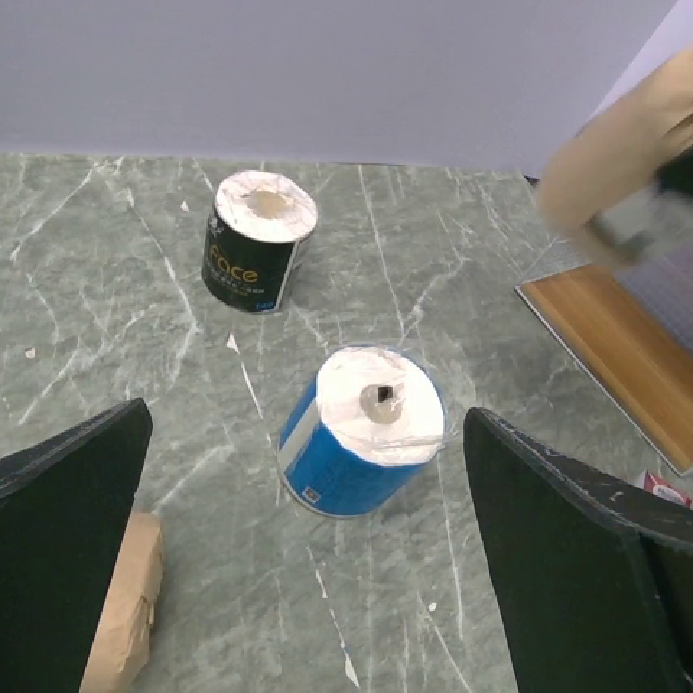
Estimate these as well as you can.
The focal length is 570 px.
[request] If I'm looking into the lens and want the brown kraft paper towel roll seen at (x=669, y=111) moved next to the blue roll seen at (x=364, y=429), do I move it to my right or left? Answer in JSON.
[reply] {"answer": "right"}
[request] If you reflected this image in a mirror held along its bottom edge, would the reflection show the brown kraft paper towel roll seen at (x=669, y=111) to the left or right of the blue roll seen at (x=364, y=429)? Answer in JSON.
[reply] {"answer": "right"}
